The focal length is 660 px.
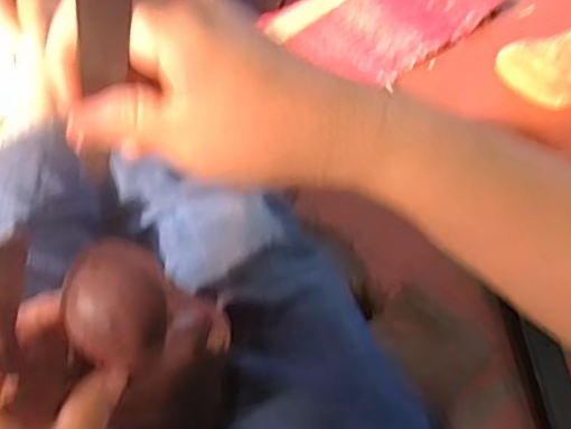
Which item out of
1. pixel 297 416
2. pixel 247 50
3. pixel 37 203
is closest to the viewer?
pixel 247 50

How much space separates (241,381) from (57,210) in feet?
0.726

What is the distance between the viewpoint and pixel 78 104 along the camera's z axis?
24.7 centimetres

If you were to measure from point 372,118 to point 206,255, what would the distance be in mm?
302

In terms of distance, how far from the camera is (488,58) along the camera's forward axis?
84.3 centimetres

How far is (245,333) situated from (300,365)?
0.148ft

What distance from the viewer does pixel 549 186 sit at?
0.255 meters

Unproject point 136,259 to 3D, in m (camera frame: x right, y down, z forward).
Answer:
(-0.070, 0.021, 0.303)

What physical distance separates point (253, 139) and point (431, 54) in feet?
2.159

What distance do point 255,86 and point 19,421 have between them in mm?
188

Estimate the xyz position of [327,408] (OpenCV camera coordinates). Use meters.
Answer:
(0.027, 0.134, 0.477)

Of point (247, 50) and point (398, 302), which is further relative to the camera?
point (398, 302)

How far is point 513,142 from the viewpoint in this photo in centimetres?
26.0

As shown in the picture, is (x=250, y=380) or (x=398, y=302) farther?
(x=398, y=302)

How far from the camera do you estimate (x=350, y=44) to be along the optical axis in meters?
0.841

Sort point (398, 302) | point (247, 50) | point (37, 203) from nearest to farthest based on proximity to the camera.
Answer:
1. point (247, 50)
2. point (37, 203)
3. point (398, 302)

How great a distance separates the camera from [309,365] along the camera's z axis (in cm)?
48.9

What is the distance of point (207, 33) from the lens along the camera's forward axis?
0.735 feet

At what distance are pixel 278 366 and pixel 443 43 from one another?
0.531 metres

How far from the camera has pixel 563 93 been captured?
0.814 meters

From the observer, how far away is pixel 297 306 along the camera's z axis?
1.651ft

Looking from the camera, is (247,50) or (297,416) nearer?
(247,50)

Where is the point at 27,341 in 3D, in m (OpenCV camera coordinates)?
(-0.123, 0.060, 0.307)
